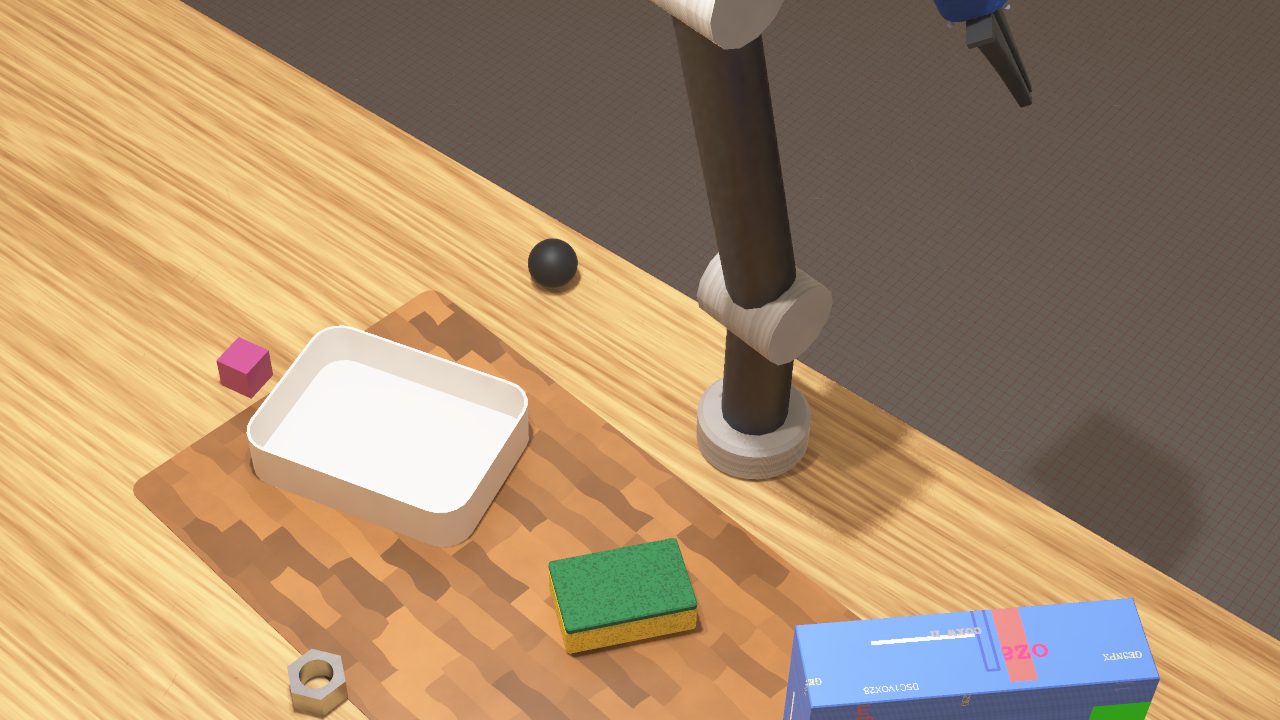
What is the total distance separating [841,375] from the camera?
2.584m

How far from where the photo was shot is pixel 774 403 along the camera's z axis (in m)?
1.515

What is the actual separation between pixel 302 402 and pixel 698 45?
21.75 inches

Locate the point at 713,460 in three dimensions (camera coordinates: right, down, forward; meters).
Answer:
(0.058, 0.079, 1.553)

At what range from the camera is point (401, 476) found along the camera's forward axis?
1545 millimetres

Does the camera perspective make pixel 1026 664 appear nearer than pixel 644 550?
Yes

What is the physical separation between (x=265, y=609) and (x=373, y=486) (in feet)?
0.442

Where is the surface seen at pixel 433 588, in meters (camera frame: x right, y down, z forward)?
(-0.155, 0.171, 1.477)

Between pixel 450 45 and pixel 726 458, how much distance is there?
1.634m

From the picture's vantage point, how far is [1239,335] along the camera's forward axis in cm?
264.4

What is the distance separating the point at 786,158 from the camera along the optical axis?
2868 millimetres

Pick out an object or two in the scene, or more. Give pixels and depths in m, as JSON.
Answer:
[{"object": "nut", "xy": [311, 669], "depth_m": 1.415}, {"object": "sponge", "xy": [622, 595], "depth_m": 1.436}]

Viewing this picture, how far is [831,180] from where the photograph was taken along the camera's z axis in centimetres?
283.8

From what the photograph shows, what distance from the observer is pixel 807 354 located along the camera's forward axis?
260.8 cm

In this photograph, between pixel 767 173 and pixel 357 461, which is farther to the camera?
pixel 357 461

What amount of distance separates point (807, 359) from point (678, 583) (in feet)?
3.890

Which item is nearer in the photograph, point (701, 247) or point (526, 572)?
point (526, 572)

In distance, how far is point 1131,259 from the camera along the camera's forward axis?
2738mm
